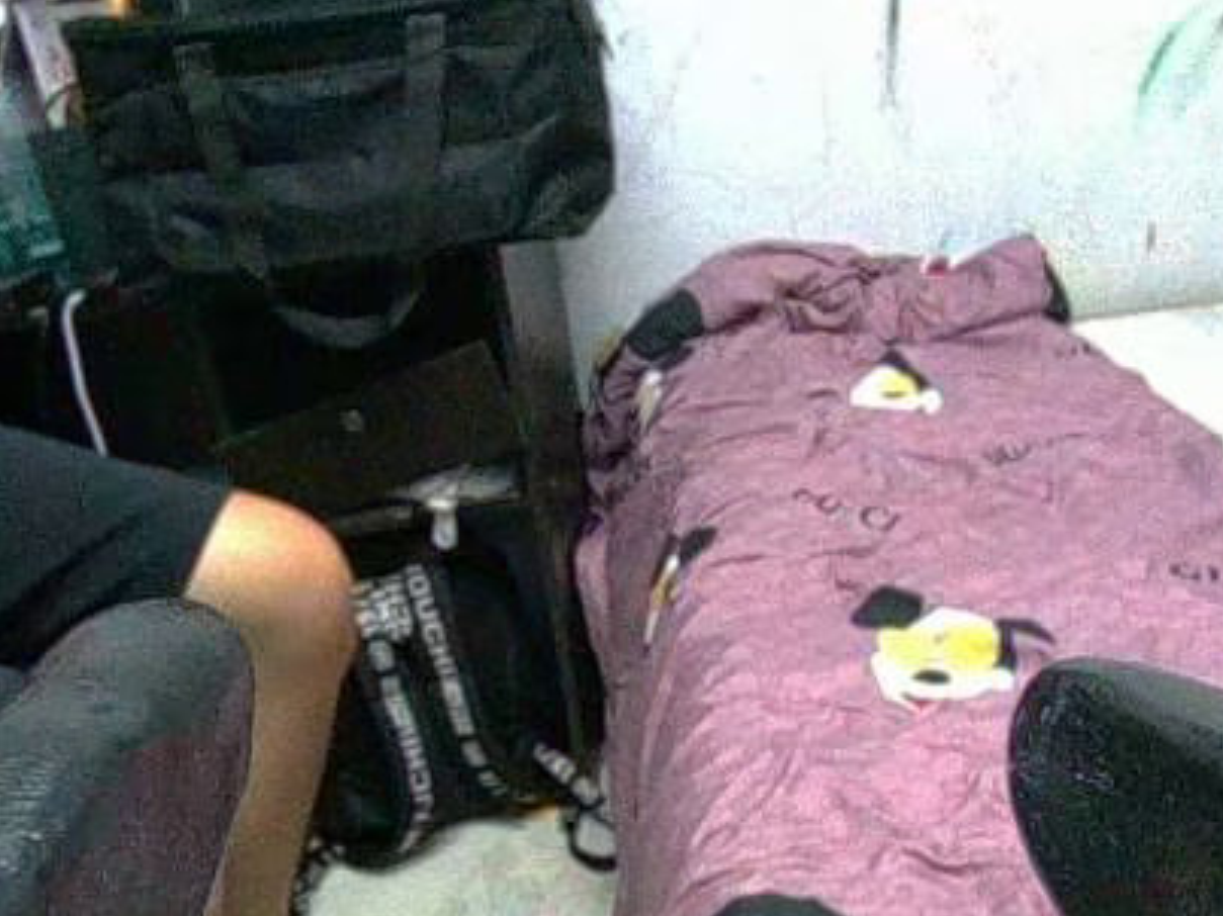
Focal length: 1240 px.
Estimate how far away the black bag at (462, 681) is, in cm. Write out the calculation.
True size: about 29.4 cm
Endpoints: (462, 547), (462, 820)
Size in the image = 820 - 547 = 273 px
Depth = focal length * true size / size in the image = 1240 * 29.4 / 273 = 133.5 cm
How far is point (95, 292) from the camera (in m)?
1.125
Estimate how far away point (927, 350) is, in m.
1.270
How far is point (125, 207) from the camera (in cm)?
105.6
